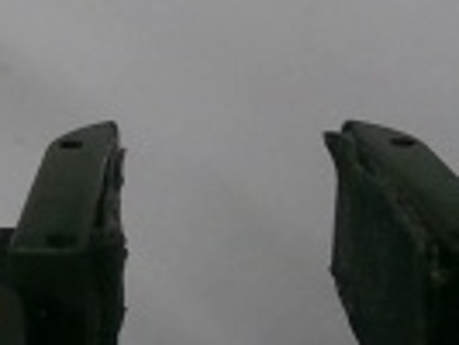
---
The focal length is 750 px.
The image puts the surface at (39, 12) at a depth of 19 cm.
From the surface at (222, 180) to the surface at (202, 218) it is 1 cm.
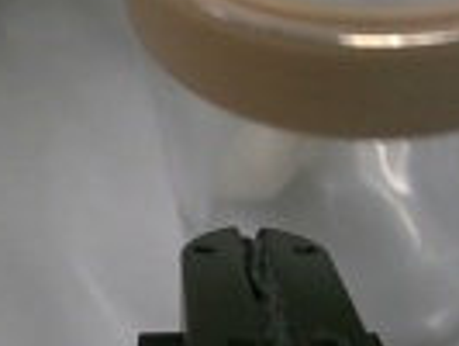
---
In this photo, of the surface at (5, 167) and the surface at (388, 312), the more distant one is the surface at (5, 167).
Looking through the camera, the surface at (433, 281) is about 17 cm away.
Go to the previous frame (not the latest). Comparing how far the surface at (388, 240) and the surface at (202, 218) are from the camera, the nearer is the surface at (388, 240).
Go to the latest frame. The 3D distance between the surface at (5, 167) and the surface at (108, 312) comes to 6 cm.
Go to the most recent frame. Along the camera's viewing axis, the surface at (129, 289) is 18 cm out.
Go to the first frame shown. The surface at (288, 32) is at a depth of 19 cm.
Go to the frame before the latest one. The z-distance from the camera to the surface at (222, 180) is 17 cm.
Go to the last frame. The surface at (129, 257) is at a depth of 18 cm.
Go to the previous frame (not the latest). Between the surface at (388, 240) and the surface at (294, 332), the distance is 8 cm.
